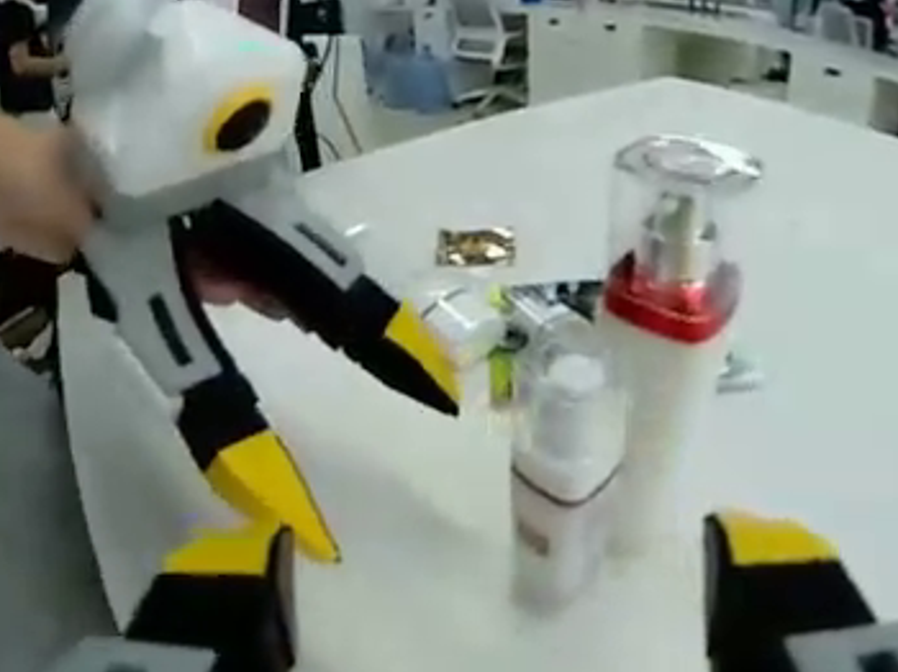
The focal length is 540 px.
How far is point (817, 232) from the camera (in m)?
0.454
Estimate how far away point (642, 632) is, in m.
0.175
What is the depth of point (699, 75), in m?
2.845
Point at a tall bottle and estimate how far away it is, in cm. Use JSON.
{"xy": [668, 311], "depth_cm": 14.6}
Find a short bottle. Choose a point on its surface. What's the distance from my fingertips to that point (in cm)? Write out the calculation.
Where the fingertips would meet: pixel (545, 503), depth ≈ 12.8 cm
Short bottle: pixel (570, 401), depth ≈ 13.8 cm
Ahead = object depth - fingertip depth = 13.8 - 12.8 = 1.0 cm
Right of the fingertips ≈ 0.7 cm
Down from the fingertips ≈ -2.5 cm
Straight-line distance = √(ahead² + right² + down²) = √(1.0² + 0.7² + (-2.5)²) = 2.8 cm
